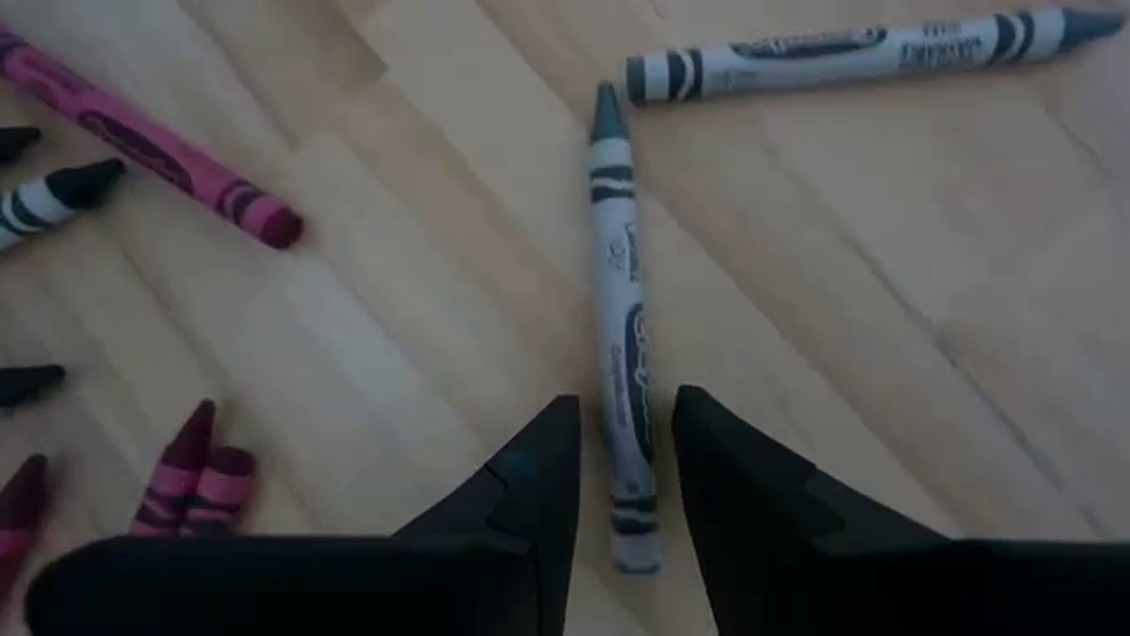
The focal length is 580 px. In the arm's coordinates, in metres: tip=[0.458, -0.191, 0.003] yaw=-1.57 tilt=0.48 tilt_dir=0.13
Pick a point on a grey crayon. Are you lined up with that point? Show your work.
Grey crayon: pixel (618, 302)
Going straight down, the gripper lands at: (627, 417)
Offset right in the picture ≈ -0.002 m
Offset up in the picture ≈ 0.021 m
Picture right, in the arm's axes = (cos(yaw), sin(yaw)) = (cos(-1.57), sin(-1.57)) = (0.001, -1.000)
Picture up, in the arm's axes = (-sin(yaw), cos(yaw)) = (1.000, 0.001)
Move = offset right × picture right + offset up × picture up = -0.002 × (0.001, -1.000) + 0.021 × (1.000, 0.001) = (0.021, 0.002) m
Goal = tip + move = (0.458, -0.191) + (0.021, 0.002) = (0.479, -0.189) m
Distance to move = √(0.021² + 0.002²) = 0.021 m
Lined up (within 0.02 m)? 0.021 ≥ 0.02, so no
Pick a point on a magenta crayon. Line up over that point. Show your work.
Magenta crayon: pixel (150, 151)
Going straight down, the gripper lands at: (627, 417)
Offset right in the picture ≈ -0.094 m
Offset up in the picture ≈ 0.052 m
Picture right, in the arm's axes = (cos(yaw), sin(yaw)) = (cos(-1.57), sin(-1.57)) = (0.001, -1.000)
Picture up, in the arm's axes = (-sin(yaw), cos(yaw)) = (1.000, 0.001)
Move = offset right × picture right + offset up × picture up = -0.094 × (0.001, -1.000) + 0.052 × (1.000, 0.001) = (0.052, 0.094) m
Goal = tip + move = (0.458, -0.191) + (0.052, 0.094) = (0.510, -0.097) m
Distance to move = √(0.052² + 0.094²) = 0.107 m
Already lined up (within 0.02 m)? 0.107 ≥ 0.02, so no
